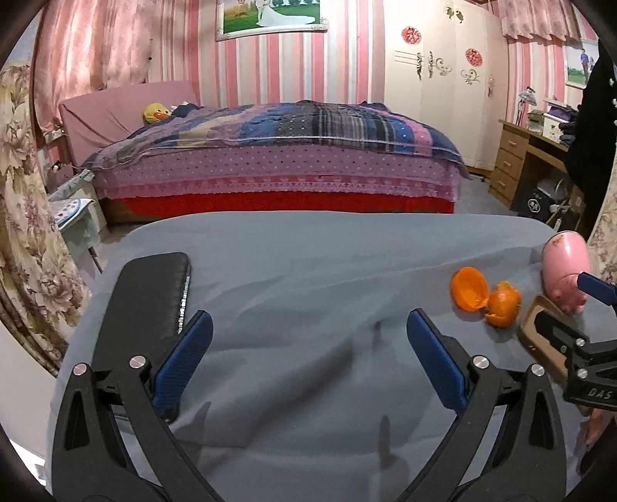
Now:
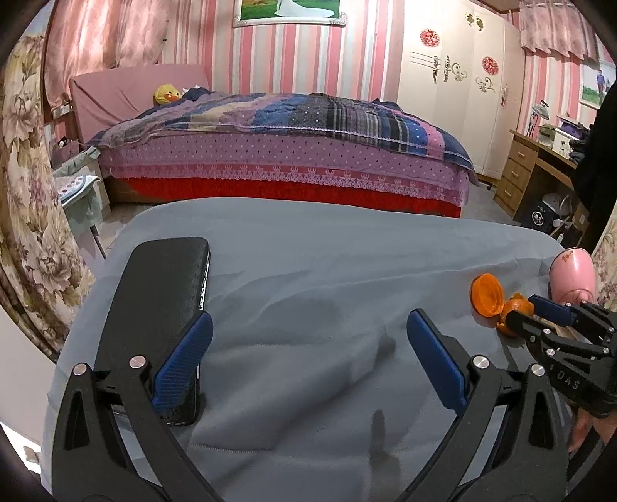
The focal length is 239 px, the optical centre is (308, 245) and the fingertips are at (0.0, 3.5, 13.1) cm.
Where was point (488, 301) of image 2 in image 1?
[471, 295]
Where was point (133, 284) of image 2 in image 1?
[125, 297]
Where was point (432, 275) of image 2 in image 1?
[409, 273]
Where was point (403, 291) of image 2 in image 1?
[378, 291]
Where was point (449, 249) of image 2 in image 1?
[430, 245]
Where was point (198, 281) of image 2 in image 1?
[179, 293]
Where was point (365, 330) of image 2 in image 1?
[338, 330]
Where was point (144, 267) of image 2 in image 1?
[135, 282]
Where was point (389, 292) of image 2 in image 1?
[363, 292]
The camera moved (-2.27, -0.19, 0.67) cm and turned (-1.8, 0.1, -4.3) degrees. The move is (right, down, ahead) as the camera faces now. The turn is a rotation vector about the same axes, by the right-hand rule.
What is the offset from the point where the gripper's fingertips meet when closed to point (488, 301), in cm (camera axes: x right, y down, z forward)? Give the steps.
In image 1: (471, 295)
Lens distortion: too large to triangulate
Depth ~ 16.4 cm
Right of the camera ~ 16.1 cm
Down from the camera ~ 5.0 cm
Offset = (right, down, depth) - fingertips = (16.1, 5.0, 16.4) - (0.0, 3.5, 13.1) = (16.1, 1.5, 3.3) cm
Between the fingers? no
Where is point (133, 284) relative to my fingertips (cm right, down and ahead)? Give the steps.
In image 1: (125, 297)
Lens distortion: too large to triangulate
Depth ~ 15.0 cm
Right of the camera ~ -13.9 cm
Down from the camera ~ 3.1 cm
Offset = (right, down, depth) - fingertips = (-13.9, 3.1, 15.0) - (0.0, 3.5, 13.1) = (-13.9, -0.4, 1.9) cm
Between the fingers? no
